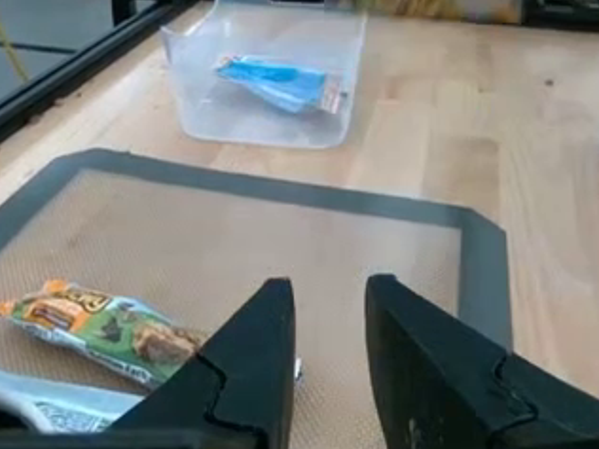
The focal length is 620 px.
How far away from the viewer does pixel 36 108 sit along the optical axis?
0.475m

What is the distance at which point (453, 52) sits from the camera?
1.952 feet

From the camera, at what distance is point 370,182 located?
40.5 cm

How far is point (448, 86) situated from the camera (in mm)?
532

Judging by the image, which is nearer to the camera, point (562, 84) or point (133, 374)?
point (133, 374)

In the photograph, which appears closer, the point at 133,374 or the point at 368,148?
the point at 133,374

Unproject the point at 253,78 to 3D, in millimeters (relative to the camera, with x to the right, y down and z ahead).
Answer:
(-33, -102, 422)

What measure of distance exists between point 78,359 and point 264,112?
227 mm

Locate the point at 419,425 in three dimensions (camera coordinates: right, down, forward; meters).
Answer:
(0.015, 0.026, 0.082)

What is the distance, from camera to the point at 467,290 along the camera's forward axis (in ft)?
1.056

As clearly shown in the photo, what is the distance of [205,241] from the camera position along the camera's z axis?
0.350 meters

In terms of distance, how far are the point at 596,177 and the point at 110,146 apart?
0.335 metres

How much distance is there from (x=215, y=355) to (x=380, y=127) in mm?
409

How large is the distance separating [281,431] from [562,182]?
1.255 feet

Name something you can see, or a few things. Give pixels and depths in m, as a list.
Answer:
- green-orange bar (103, 324): 0.265 m

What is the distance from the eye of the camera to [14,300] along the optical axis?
30.6 centimetres

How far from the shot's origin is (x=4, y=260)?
330 mm

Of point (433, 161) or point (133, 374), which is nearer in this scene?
point (133, 374)
